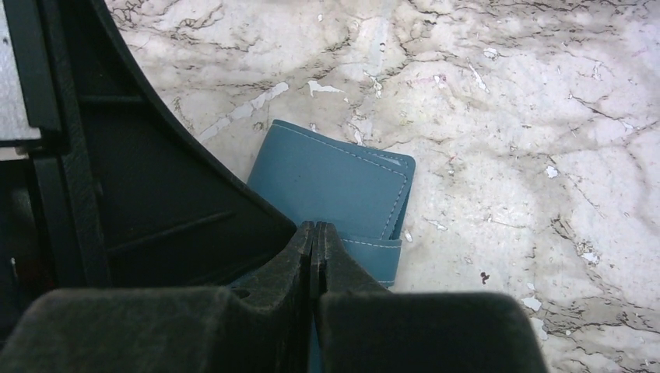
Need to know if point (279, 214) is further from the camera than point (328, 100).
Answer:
Nope.
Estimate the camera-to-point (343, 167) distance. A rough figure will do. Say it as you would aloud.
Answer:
Sixteen centimetres.
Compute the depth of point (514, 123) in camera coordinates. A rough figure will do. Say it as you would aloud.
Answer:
Eighteen centimetres.
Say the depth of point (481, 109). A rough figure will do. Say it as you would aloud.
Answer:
Eighteen centimetres.
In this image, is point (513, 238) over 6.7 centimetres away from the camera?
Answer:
Yep.
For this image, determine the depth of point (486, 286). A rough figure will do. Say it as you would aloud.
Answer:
Sixteen centimetres.
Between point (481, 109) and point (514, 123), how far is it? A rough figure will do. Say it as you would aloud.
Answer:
Two centimetres.
